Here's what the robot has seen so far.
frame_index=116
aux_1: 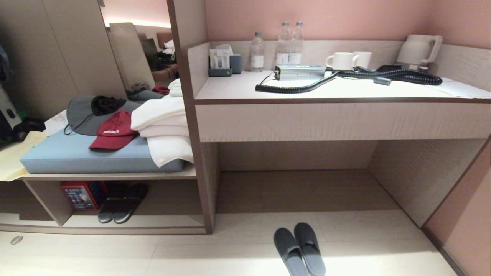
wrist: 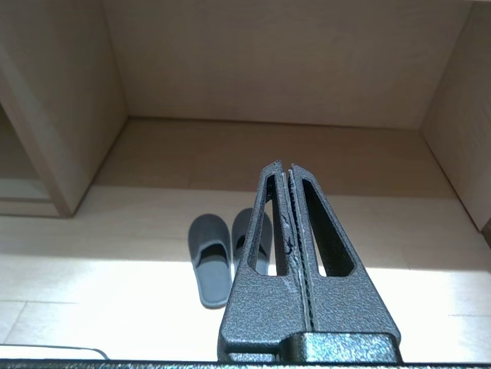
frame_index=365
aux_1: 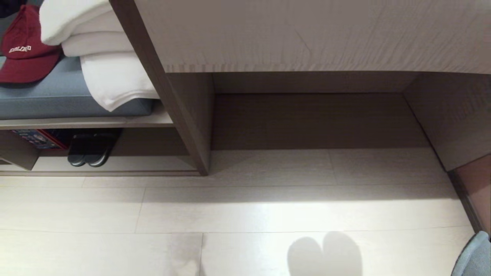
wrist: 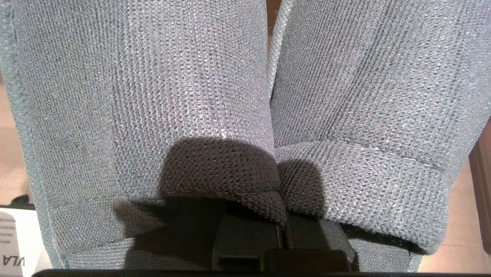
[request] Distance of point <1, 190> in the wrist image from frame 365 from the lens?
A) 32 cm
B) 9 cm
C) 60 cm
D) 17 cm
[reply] C
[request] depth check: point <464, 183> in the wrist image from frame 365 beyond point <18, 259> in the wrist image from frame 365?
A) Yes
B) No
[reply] A
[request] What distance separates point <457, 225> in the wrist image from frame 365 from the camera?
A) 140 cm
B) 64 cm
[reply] B
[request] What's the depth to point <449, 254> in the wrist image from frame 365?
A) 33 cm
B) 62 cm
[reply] B
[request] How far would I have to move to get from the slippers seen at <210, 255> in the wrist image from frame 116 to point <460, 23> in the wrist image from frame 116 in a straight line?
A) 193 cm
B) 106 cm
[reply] B
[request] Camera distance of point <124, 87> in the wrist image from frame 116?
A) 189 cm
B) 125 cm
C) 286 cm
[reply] B
